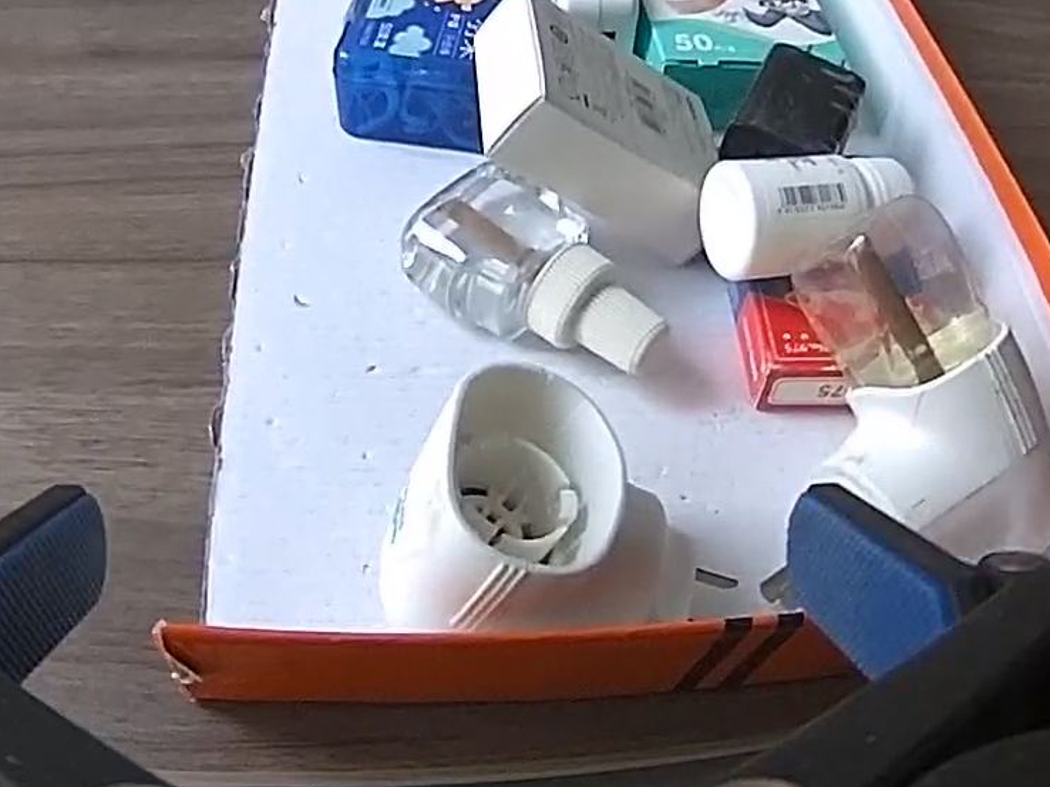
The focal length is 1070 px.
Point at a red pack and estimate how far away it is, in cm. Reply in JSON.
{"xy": [796, 350], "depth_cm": 26.7}
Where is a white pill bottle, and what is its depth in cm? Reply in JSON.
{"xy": [796, 208], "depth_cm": 26.2}
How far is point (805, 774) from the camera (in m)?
0.063
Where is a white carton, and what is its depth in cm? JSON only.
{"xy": [588, 107], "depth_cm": 27.5}
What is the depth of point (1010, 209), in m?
0.274
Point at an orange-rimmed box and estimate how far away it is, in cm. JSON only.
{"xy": [982, 157], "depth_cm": 28.9}
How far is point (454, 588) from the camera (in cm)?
19.8
